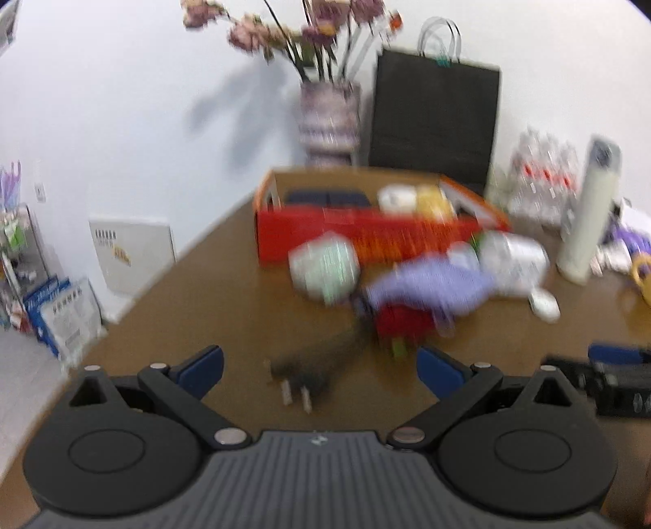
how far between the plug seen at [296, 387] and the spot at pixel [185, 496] 17.5 centimeters
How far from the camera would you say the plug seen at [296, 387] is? 20.5 centimeters
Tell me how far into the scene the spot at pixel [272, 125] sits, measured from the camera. 67.9 centimeters
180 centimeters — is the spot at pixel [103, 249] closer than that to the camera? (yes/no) yes
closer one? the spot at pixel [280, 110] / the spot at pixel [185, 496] the spot at pixel [185, 496]
